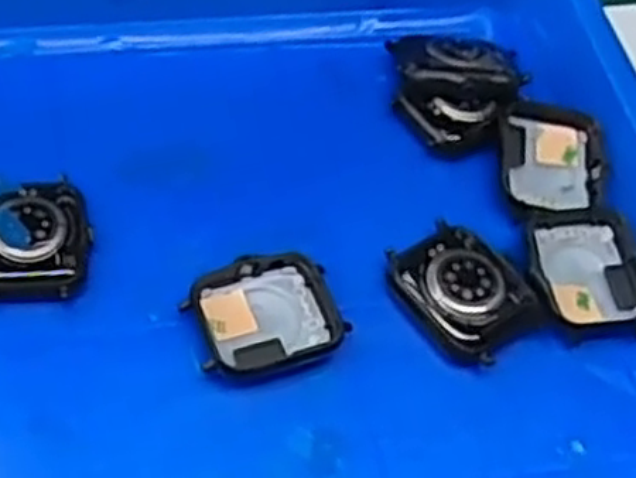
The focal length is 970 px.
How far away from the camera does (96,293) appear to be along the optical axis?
0.299 meters

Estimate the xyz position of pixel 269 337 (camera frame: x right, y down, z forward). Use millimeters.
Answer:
(-15, 31, 299)

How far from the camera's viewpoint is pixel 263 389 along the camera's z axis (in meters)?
0.292

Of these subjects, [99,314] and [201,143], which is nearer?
[99,314]

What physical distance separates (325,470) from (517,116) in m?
0.153

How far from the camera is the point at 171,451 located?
0.276 meters

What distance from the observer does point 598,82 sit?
1.232ft

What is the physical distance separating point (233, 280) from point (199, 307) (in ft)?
0.049

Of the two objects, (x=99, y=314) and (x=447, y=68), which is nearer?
(x=99, y=314)

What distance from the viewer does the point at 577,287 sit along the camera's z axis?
0.337 meters

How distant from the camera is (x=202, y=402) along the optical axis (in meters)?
0.285

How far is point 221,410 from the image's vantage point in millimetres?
285

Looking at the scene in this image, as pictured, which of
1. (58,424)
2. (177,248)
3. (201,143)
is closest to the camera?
(58,424)

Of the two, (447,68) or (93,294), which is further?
(447,68)

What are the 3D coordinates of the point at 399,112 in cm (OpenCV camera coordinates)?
(2.8, -4.5, 36.4)

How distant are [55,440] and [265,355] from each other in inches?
2.70

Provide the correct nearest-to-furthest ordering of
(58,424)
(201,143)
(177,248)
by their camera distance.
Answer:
(58,424)
(177,248)
(201,143)

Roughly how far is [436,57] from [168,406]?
0.533 ft

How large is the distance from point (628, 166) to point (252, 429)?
0.165 metres

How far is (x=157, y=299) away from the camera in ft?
0.989

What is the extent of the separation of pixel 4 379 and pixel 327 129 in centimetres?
15.2

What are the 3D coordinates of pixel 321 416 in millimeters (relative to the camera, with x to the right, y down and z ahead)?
(1, 54, 293)

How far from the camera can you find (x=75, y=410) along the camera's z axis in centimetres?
27.8
